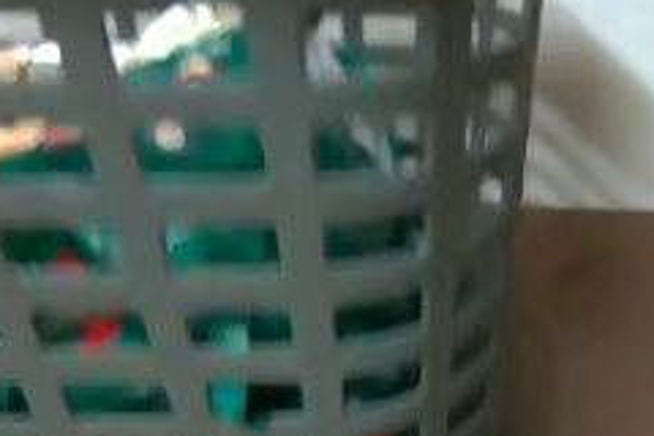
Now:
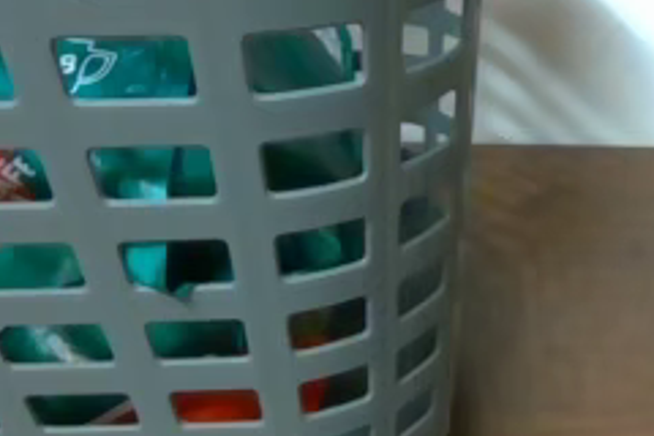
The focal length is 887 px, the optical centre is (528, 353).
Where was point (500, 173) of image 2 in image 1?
[536, 239]
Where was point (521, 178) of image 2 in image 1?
[556, 243]
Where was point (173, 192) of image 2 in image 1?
[255, 338]
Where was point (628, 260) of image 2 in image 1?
out of view
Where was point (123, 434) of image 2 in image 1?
out of view
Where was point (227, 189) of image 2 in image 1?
[305, 342]
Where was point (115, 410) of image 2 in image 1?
out of view
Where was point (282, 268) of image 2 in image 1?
[348, 402]
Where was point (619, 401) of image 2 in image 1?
out of view
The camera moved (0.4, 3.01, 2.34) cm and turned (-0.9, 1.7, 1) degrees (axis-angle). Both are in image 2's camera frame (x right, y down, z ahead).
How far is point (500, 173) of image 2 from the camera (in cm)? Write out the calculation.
Match in image 1: (536, 239)
Lens distortion: small
Without the rotation = (536, 239) rotated by (0.9, -1.7, -1) degrees = (508, 225)
Shift in y = 225 - 173 = 52 px
Pixels from centre = 225 - 353 = -128 px
Depth = (focal length * move down - pixels from centre * move ahead) / shift = (887 * 3.01 - (-128) * 2.34) / 52 = (2669.87 - (-299.52)) / 52 = 2969.39 / 52 = 57.1 cm
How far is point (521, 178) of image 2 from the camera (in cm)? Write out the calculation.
Match in image 1: (556, 243)
Lens distortion: small
Without the rotation = (556, 243) rotated by (0.9, -1.7, -1) degrees = (528, 229)
Shift in y = 229 - 178 = 51 px
Pixels from centre = 229 - 353 = -124 px
Depth = (focal length * move down - pixels from centre * move ahead) / shift = (887 * 3.01 - (-124) * 2.34) / 51 = (2669.87 - (-290.16)) / 51 = 2960.03 / 51 = 58.0 cm
